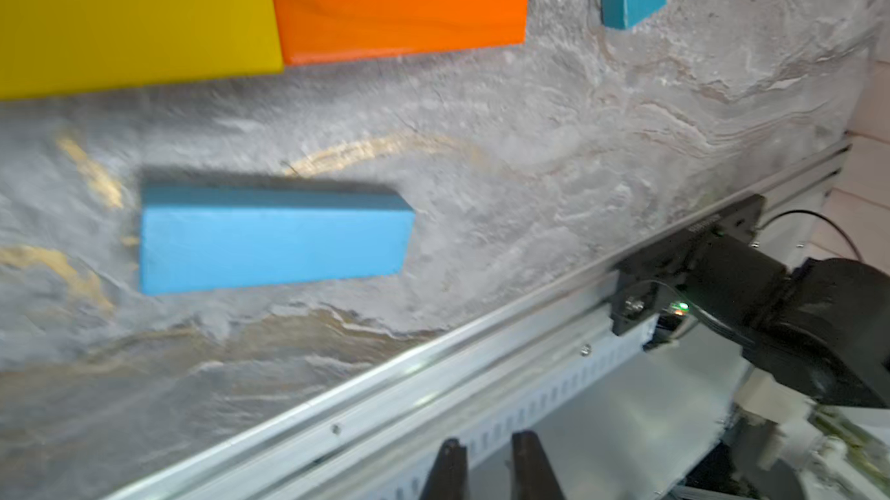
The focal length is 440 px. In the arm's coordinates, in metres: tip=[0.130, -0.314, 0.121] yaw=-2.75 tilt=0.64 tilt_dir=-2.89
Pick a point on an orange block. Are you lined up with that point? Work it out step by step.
Orange block: pixel (361, 4)
Going straight down, the gripper lands at: (337, 237)
Offset right in the picture ~ 0.019 m
Offset up in the picture ~ 0.073 m
Picture right, in the arm's axes = (cos(yaw), sin(yaw)) = (cos(-2.75), sin(-2.75)) = (-0.924, -0.382)
Picture up, in the arm's axes = (-sin(yaw), cos(yaw)) = (0.382, -0.924)
Move = offset right * picture right + offset up * picture up = 0.019 * (-0.924, -0.382) + 0.073 * (0.382, -0.924) = (0.010, -0.075) m
Goal = tip + move = (0.130, -0.314) + (0.010, -0.075) = (0.140, -0.389) m
Length of the move = sqrt(0.010**2 + (-0.075)**2) = 0.076 m
Lined up (within 0.02 m)? 0.076 >= 0.02, so no
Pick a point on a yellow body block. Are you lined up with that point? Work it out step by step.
Yellow body block: pixel (16, 17)
Going straight down, the gripper lands at: (337, 237)
Offset right in the picture ~ -0.055 m
Offset up in the picture ~ 0.077 m
Picture right, in the arm's axes = (cos(yaw), sin(yaw)) = (cos(-2.75), sin(-2.75)) = (-0.924, -0.382)
Picture up, in the arm's axes = (-sin(yaw), cos(yaw)) = (0.382, -0.924)
Move = offset right * picture right + offset up * picture up = -0.055 * (-0.924, -0.382) + 0.077 * (0.382, -0.924) = (0.080, -0.050) m
Goal = tip + move = (0.130, -0.314) + (0.080, -0.050) = (0.210, -0.364) m
Length of the move = sqrt(0.080**2 + (-0.050)**2) = 0.094 m
Lined up (within 0.02 m)? 0.094 >= 0.02, so no
